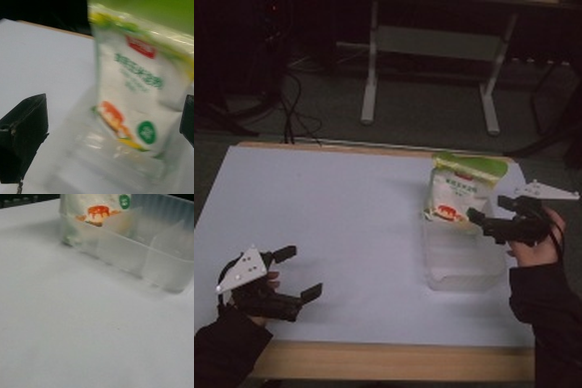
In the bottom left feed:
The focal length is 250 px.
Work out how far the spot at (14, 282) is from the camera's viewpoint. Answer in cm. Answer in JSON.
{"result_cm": 30.5}
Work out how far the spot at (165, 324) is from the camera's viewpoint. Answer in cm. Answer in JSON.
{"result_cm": 28.6}
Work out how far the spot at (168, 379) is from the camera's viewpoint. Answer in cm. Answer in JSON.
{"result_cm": 22.5}
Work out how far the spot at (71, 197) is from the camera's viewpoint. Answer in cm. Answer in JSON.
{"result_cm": 38.4}
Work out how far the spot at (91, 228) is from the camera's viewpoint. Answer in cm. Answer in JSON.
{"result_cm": 36.2}
